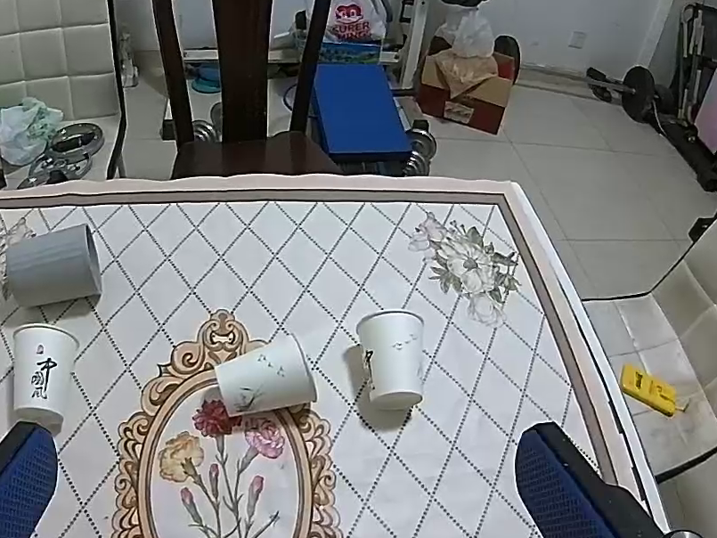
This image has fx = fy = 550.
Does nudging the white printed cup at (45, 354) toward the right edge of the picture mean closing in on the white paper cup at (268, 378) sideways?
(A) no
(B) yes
B
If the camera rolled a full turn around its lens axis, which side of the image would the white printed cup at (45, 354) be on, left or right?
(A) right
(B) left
B
